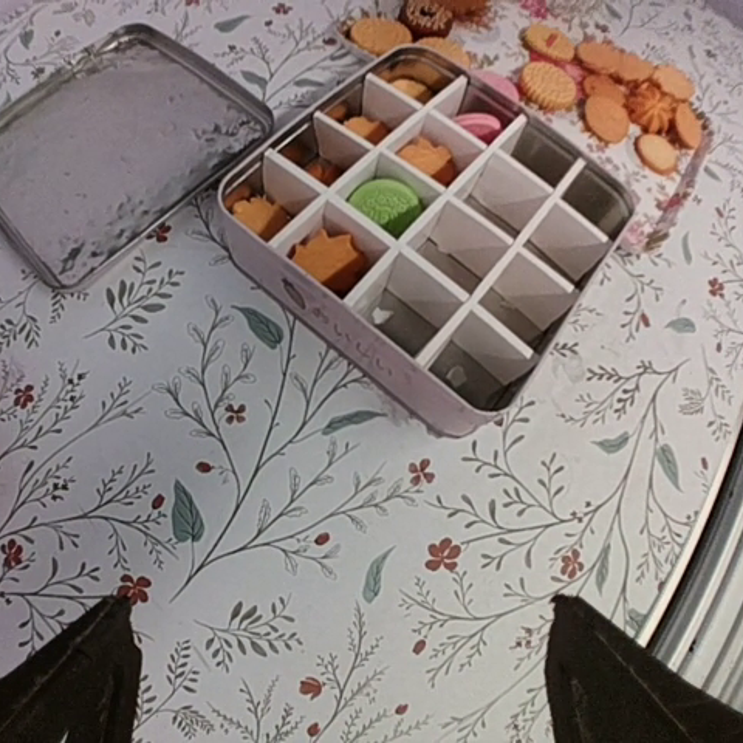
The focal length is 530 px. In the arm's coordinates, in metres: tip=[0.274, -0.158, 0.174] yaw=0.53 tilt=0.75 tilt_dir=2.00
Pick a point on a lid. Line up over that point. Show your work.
Lid: pixel (106, 147)
Going straight down, the gripper lands at: (313, 563)
Error right in the picture ≈ -0.146 m
Error up in the picture ≈ 0.256 m
Picture right, in the arm's axes = (cos(yaw), sin(yaw)) = (cos(0.53), sin(0.53)) = (0.863, 0.506)
Picture up, in the arm's axes = (-sin(yaw), cos(yaw)) = (-0.506, 0.863)
Move = error right · picture right + error up · picture up = -0.146 · (0.863, 0.506) + 0.256 · (-0.506, 0.863) = (-0.256, 0.147) m
Target = tip + move = (0.274, -0.158) + (-0.256, 0.147) = (0.018, -0.011) m
Distance to move = √((-0.256)² + 0.147²) = 0.295 m
Lined up to begin with (within 0.02 m)? 0.295 ≥ 0.02, so no
